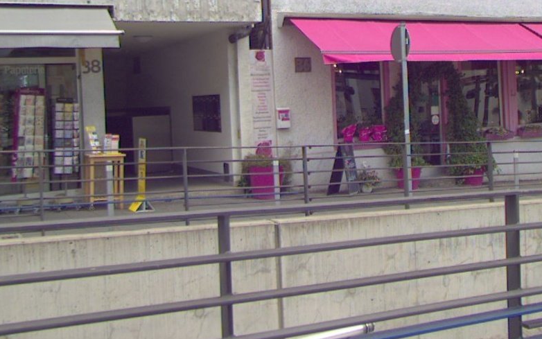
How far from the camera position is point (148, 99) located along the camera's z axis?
17.5 metres

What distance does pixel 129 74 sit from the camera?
19.1 meters

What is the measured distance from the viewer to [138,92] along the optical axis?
18376 millimetres

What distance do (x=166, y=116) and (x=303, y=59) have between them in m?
4.42

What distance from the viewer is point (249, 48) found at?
12.8 m

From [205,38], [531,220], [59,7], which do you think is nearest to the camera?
[531,220]

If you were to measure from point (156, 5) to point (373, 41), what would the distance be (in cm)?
397

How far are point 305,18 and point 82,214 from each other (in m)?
5.31

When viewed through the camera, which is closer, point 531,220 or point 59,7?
point 531,220

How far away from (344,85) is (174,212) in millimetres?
11027

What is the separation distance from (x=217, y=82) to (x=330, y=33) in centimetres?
236

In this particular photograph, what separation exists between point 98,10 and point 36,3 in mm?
852

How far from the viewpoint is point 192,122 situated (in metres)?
16.5

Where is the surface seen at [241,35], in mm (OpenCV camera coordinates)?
(-540, -2416, 12609)

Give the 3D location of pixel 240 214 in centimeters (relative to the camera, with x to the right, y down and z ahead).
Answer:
(-44, 63, 1021)

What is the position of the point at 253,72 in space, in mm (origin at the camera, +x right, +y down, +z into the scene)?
(-327, -1768, 12868)

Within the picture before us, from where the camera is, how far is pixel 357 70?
64.9 ft

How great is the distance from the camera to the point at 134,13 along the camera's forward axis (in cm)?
1075

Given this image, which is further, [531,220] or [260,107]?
[260,107]

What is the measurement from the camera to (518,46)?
13785 mm

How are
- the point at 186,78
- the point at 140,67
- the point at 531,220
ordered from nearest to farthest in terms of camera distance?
the point at 531,220 < the point at 186,78 < the point at 140,67

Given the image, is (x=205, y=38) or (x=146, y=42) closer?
(x=205, y=38)

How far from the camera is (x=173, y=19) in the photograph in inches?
455
